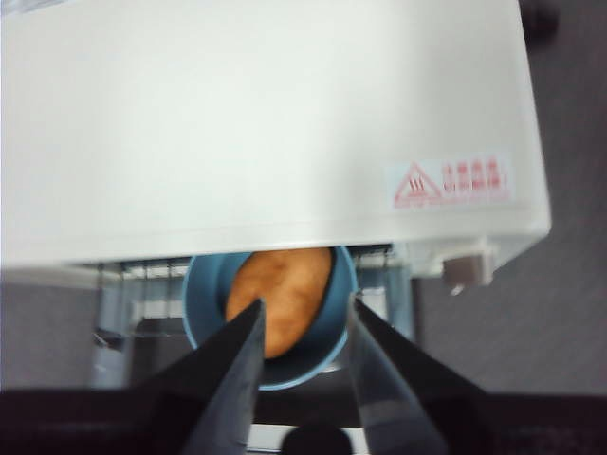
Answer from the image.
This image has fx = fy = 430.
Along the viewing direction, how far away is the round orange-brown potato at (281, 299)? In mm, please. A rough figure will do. 272 millimetres
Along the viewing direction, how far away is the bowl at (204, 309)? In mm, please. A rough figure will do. 300 millimetres
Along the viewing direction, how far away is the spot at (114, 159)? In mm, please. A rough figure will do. 247 millimetres
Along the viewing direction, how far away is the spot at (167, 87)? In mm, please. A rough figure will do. 248 millimetres
